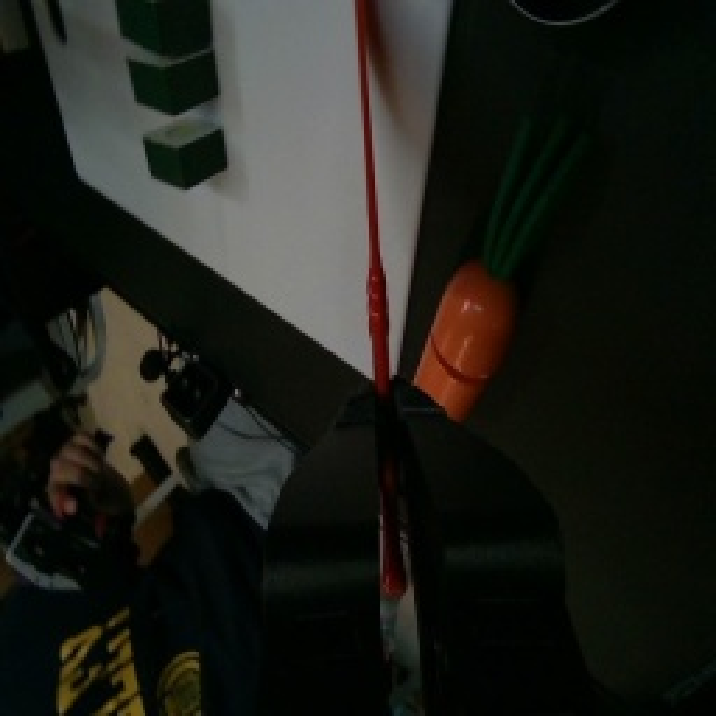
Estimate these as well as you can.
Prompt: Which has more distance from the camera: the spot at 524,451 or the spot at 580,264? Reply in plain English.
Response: The spot at 524,451 sits farther back.

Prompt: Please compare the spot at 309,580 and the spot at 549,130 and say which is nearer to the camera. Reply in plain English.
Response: Closer: the spot at 309,580

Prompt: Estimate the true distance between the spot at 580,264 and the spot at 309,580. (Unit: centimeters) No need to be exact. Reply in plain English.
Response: Looks like 17 cm.

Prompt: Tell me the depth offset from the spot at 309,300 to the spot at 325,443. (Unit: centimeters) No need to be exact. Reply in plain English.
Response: Around -19 cm, I think.

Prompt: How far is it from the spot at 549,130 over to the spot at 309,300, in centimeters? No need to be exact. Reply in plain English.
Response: I'd say 17 cm.

